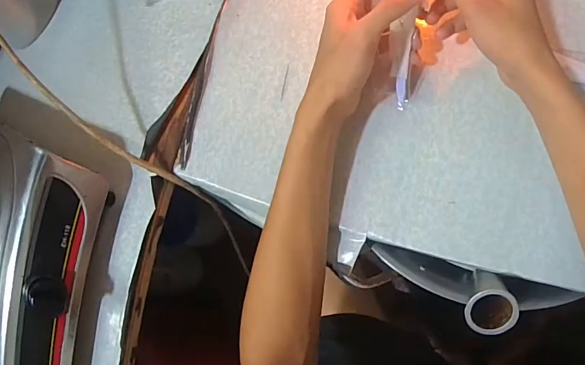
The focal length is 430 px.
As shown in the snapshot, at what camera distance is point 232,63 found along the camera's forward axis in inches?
18.14

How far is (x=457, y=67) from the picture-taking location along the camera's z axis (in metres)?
0.385

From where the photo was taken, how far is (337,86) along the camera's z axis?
1.085 feet

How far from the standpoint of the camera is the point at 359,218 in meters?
0.392

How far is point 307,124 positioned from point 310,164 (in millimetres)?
33

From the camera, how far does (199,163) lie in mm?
453

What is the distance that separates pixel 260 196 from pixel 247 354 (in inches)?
6.10

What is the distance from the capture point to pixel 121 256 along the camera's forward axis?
457 mm

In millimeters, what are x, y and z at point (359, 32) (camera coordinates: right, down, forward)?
(47, -114, 304)

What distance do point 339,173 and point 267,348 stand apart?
0.174 metres

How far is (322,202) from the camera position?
0.373m

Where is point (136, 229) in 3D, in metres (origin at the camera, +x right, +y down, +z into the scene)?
(-0.180, 0.053, 0.457)

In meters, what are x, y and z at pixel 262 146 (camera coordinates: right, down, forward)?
(-0.031, -0.036, 0.431)

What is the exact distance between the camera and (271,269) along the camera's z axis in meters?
0.361

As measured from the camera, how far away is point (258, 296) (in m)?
0.363
